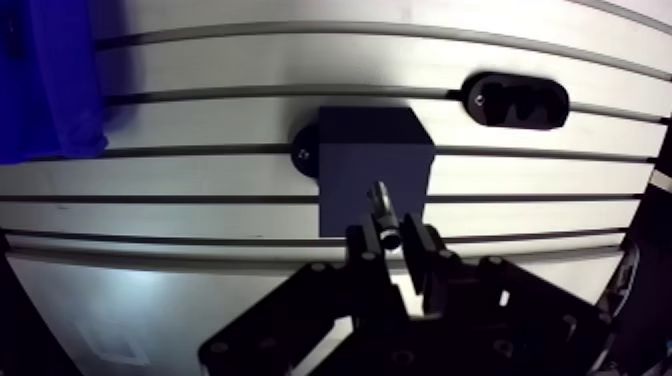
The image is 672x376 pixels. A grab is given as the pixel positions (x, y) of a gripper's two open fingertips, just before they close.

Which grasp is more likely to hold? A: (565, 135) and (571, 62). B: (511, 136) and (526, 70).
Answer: B

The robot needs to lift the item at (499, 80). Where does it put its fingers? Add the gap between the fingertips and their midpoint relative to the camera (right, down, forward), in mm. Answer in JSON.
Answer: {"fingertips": [[513, 136], [525, 71]], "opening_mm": 58, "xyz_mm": [165, -73, 284]}

